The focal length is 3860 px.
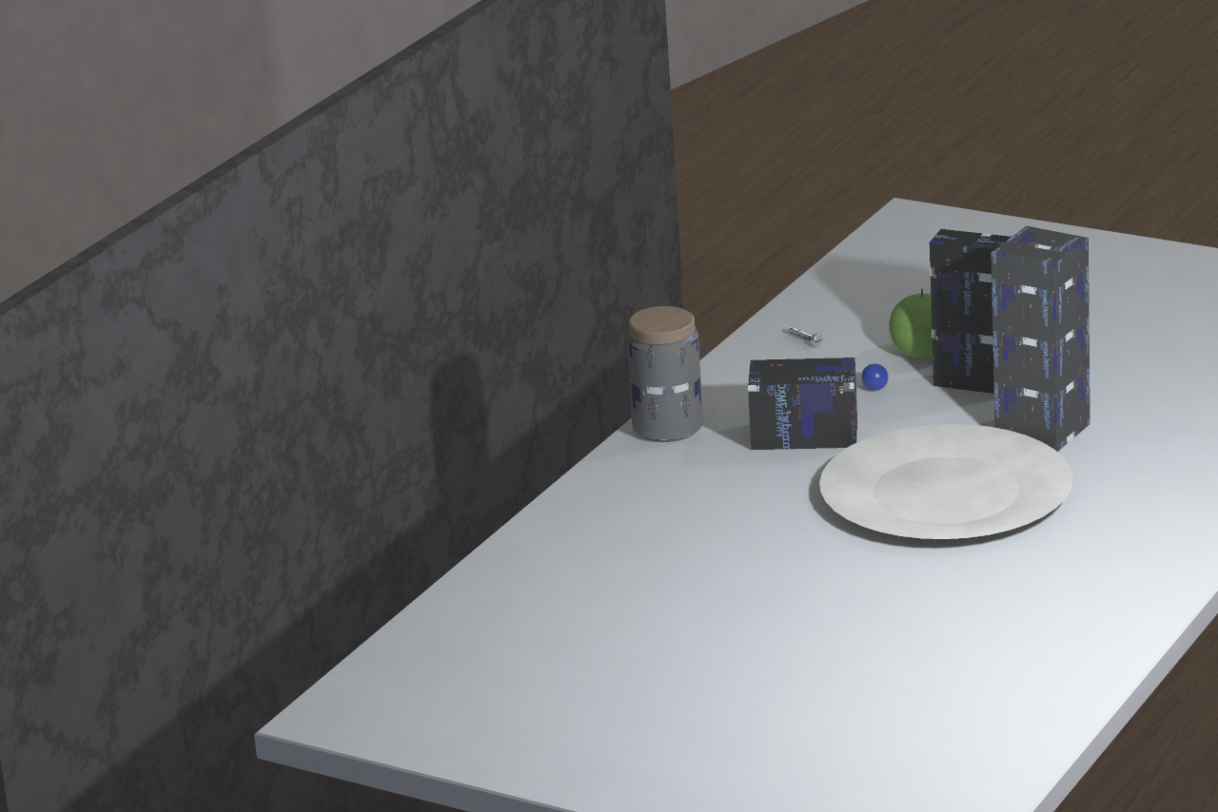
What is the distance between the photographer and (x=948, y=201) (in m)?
7.093

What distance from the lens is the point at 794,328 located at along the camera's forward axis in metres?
4.412

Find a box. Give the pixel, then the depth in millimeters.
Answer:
(1041, 335), 4063 millimeters

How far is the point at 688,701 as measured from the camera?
12.111 feet

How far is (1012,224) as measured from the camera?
4669 millimetres

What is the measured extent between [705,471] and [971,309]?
1.159 feet

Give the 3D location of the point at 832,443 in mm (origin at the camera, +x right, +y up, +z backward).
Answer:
(240, -40, -4154)

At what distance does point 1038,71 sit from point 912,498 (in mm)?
3738

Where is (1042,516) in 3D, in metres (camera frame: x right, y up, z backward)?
(0.444, -0.114, -3.952)

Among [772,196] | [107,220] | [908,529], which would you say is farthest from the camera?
[772,196]

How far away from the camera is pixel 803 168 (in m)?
7.275

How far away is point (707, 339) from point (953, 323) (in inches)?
94.03

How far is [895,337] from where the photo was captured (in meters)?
4.324

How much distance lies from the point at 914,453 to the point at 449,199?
2.218ft

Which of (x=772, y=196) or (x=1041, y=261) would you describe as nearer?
(x=1041, y=261)

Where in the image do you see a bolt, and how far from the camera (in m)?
(813, 338), 4.383 m

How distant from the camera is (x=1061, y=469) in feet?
13.278

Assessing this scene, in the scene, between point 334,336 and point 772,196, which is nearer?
point 334,336

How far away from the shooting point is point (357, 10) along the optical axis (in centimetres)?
698.3
